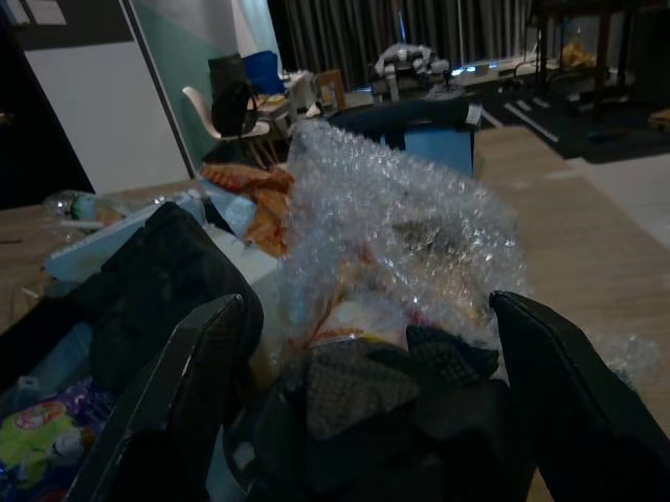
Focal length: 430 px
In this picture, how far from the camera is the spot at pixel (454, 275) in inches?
7.7 inches.
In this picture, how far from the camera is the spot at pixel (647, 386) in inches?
7.2 inches.
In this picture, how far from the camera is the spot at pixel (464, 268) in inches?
7.9 inches.
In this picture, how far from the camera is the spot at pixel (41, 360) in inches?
9.9 inches.
